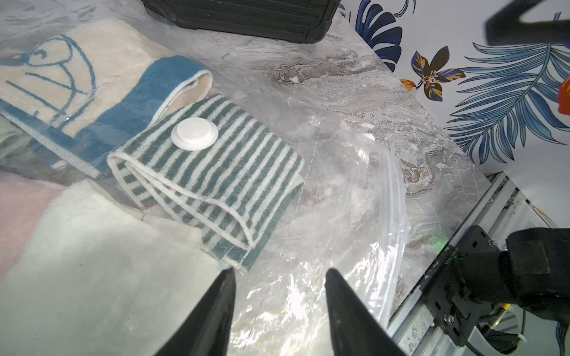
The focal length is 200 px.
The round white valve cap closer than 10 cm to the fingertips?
nope
